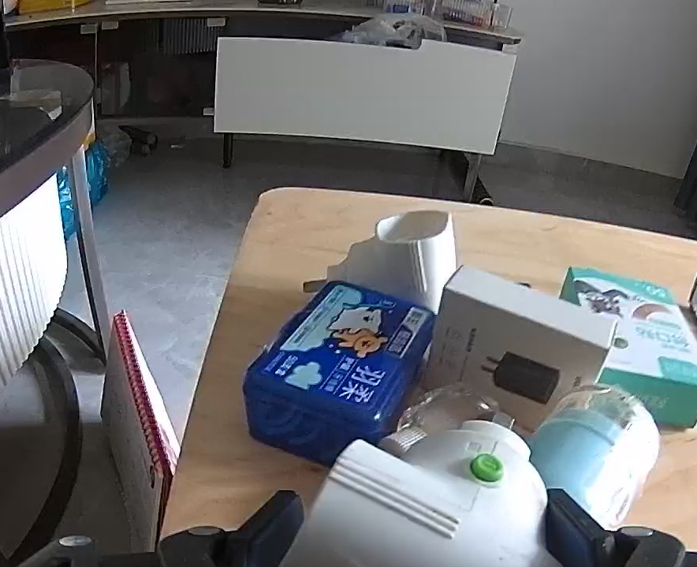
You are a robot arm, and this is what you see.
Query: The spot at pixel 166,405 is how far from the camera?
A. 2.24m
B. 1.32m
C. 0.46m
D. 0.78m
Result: D
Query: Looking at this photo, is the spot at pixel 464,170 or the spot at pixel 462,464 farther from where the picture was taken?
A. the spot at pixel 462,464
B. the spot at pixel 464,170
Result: B
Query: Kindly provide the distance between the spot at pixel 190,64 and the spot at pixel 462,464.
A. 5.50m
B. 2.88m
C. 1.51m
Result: C
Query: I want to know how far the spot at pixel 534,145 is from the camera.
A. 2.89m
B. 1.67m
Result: B
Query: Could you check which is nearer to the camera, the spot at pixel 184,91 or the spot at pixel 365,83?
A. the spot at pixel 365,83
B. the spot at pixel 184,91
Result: A
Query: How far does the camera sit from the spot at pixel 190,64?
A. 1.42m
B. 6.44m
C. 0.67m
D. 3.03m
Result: A
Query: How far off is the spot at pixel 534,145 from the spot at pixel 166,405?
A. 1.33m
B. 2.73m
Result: A
